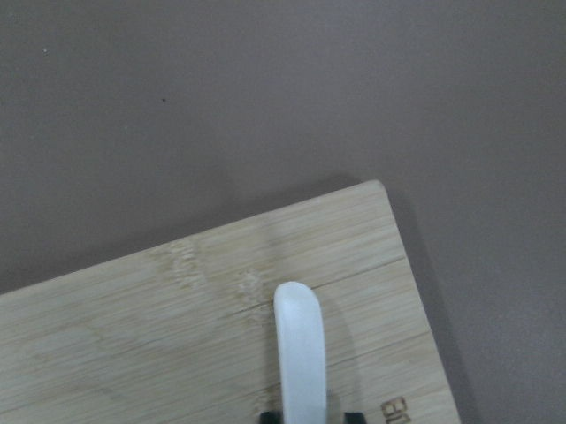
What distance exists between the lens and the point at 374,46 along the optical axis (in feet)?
0.61

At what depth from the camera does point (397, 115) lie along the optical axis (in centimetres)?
18.4

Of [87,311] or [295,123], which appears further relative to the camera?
[295,123]

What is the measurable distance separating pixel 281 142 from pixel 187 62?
0.05 metres

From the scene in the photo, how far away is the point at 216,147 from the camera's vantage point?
177 mm

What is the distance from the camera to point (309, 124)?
0.18 m

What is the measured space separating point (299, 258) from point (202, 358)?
0.173ft

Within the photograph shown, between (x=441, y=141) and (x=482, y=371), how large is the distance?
0.339 ft

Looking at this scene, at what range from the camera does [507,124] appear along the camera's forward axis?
18.8 cm

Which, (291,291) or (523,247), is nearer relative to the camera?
(291,291)

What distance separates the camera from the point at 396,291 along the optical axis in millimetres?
163

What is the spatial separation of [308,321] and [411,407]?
0.06 meters

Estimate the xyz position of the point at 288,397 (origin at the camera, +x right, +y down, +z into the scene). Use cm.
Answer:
(0.2, 6.7, 15.0)

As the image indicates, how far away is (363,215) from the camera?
16.4 centimetres

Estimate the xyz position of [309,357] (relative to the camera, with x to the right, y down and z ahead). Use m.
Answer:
(0.010, 0.053, 0.152)

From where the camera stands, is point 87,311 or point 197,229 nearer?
point 87,311

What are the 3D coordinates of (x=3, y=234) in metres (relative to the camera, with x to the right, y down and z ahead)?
(-0.115, 0.008, 0.168)

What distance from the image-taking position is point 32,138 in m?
0.17

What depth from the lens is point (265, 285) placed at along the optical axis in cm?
16.0

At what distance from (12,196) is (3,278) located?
34 mm

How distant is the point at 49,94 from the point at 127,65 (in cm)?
3.5
